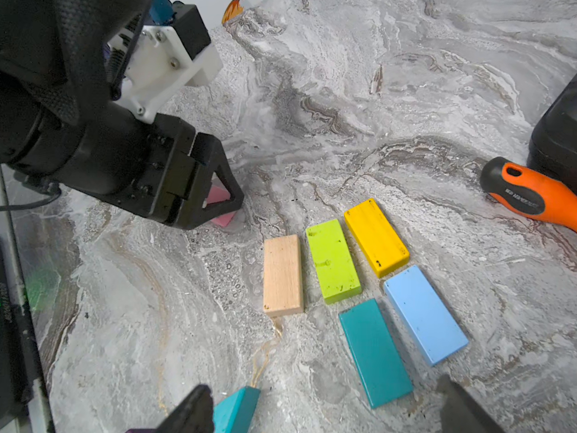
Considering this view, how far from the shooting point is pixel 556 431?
6.30 inches

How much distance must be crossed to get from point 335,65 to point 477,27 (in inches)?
7.43

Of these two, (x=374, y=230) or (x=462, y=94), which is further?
(x=462, y=94)

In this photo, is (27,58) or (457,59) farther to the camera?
(457,59)

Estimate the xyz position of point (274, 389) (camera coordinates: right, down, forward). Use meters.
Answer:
(-0.008, 0.112, 0.215)

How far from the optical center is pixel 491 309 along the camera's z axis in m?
0.204

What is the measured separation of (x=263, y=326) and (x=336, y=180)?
0.141 m

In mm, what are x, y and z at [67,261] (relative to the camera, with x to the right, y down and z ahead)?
(-204, 40, 321)

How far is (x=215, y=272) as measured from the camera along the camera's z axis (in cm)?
27.6

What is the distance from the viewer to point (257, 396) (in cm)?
21.2

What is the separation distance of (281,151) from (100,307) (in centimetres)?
21.0

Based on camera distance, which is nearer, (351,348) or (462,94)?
(351,348)

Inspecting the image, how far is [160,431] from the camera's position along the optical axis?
0.252 ft

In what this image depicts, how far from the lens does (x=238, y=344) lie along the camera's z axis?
23.8 centimetres

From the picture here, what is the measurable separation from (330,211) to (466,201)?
0.120 meters

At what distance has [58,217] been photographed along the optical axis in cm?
35.6

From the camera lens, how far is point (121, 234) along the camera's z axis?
0.323 meters

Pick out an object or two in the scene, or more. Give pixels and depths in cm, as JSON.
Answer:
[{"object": "yellow block", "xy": [376, 237], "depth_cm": 24.2}, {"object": "lime block", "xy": [334, 261], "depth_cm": 23.9}, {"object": "teal block", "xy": [374, 353], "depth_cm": 19.8}, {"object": "light blue block", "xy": [423, 315], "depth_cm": 20.1}]
